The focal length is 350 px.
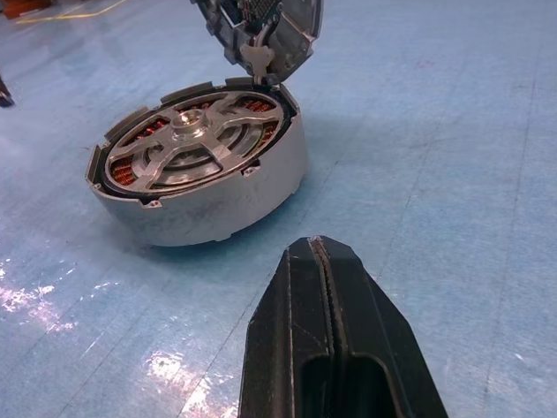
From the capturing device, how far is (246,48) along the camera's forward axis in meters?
0.175

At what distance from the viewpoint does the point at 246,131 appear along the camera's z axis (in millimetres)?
160

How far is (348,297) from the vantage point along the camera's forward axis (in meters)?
0.069

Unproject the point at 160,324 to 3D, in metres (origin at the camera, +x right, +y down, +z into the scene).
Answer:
(-0.045, 0.044, 0.131)

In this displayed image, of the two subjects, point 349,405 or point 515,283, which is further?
point 515,283

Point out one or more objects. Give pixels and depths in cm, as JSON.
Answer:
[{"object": "motor housing", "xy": [216, 210], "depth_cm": 13.6}, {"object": "vented grey lid", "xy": [260, 24], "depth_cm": 16.5}]

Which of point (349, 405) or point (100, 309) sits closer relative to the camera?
point (349, 405)

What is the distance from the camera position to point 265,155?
137 mm

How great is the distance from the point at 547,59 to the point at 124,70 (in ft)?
1.202

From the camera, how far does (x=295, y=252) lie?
8.4 centimetres

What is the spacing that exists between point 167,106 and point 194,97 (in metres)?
0.016

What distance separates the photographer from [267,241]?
0.151 metres

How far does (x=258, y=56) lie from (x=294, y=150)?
60 millimetres

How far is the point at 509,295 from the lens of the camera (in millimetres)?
111

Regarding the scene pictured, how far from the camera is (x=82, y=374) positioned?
123 mm

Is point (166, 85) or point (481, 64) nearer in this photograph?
point (481, 64)

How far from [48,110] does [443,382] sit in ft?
1.249

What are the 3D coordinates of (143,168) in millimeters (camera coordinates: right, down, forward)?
(-61, -18, 155)
